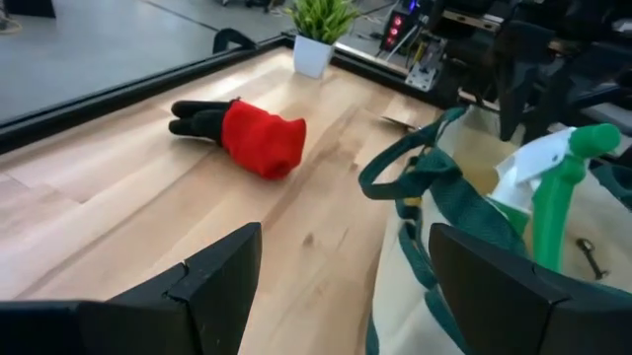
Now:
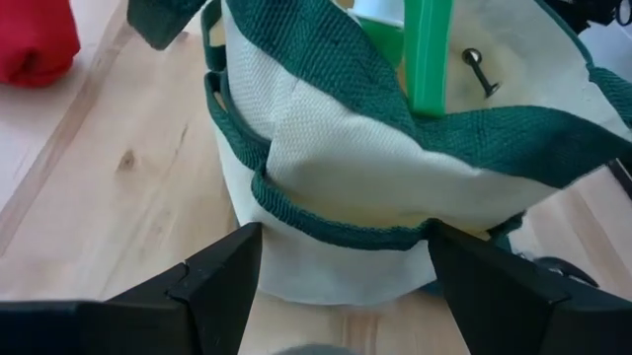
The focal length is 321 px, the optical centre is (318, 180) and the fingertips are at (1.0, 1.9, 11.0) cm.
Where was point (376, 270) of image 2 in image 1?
out of view
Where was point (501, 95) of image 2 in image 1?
[609, 280]
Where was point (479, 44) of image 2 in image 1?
[592, 238]
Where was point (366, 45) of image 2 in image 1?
[510, 229]
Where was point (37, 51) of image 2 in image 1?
[286, 162]
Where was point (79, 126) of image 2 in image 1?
[285, 209]
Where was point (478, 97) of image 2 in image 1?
[589, 276]
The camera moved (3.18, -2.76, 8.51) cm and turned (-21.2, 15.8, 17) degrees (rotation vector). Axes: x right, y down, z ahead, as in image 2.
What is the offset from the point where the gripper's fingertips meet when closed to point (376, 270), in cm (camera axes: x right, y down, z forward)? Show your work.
In image 1: out of view, so can't triangulate
Depth ≈ 11.9 cm
Right of the camera = (x − centre x) × depth ÷ focal length = (376 − 318) × 11.9 ÷ 321 = 2.2 cm
Down from the camera = (y − centre y) × depth ÷ focal length = (270 − 180) × 11.9 ÷ 321 = 3.3 cm
Offset = (right, down, depth) − fingertips = (2.2, 3.3, 11.9) − (1.0, 1.9, 11.0) = (1.2, 1.4, 0.9) cm
If I closed now, would that point be between the fingertips? maybe
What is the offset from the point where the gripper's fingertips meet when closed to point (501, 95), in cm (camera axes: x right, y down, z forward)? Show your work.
In image 1: (609, 280)
Lens distortion: small, but there's too little parallax to triangulate reliably
Depth ≈ 14.0 cm
Right of the camera = (x − centre x) × depth ÷ focal length = (501 − 318) × 14.0 ÷ 321 = 8.0 cm
Down from the camera = (y − centre y) × depth ÷ focal length = (95 − 180) × 14.0 ÷ 321 = -3.7 cm
Offset = (right, down, depth) − fingertips = (8.0, -3.7, 14.0) − (1.0, 1.9, 11.0) = (7.0, -5.6, 3.0) cm
If I closed now, would that point be between the fingertips? no
